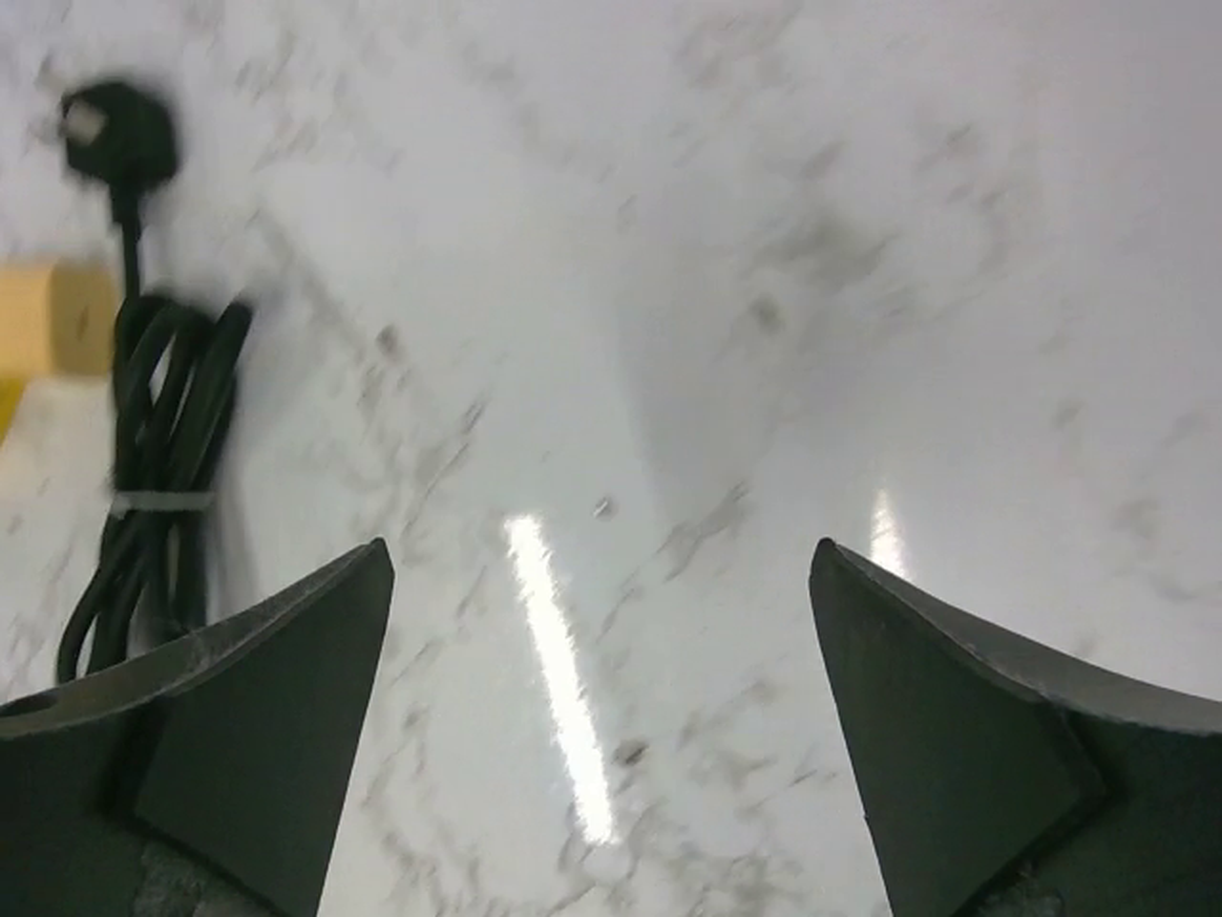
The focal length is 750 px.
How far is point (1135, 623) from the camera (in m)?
0.214
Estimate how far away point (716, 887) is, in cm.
24.7
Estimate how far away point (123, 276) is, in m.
0.266
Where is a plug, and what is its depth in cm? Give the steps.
Location: (117, 128)
Edge pixels: (84, 177), (164, 106)
Span in the image = sqrt((164 - 84)^2 + (177 - 106)^2) = 107 px
Physical span ≈ 3.8 cm
Depth = focal length * physical span / span in the image = 750 * 3.8 / 107 = 26.6 cm
